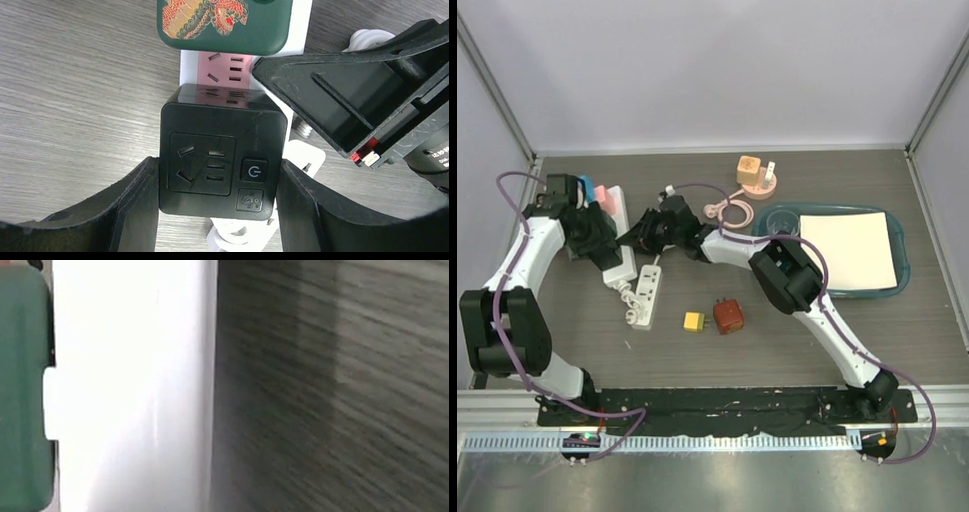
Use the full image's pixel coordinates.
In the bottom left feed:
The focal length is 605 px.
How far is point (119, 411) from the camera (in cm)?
10.9
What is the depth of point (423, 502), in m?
0.114
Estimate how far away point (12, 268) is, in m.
0.137
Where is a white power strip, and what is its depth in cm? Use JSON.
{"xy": [132, 339], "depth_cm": 10.6}
